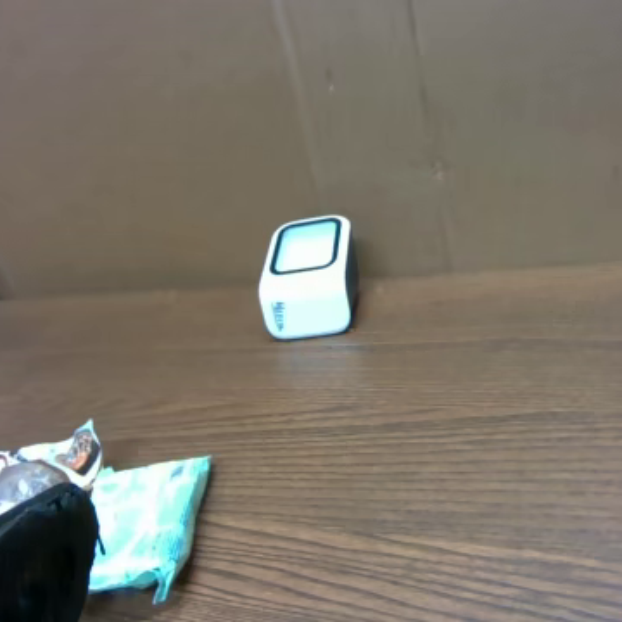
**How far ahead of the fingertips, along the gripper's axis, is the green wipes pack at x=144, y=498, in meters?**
Around 0.187 m to go.

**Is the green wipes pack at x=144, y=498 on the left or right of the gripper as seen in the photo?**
My answer: left.

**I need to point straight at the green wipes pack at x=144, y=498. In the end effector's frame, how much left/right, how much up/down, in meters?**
You'd move 0.137 m to the left and 0.174 m down.

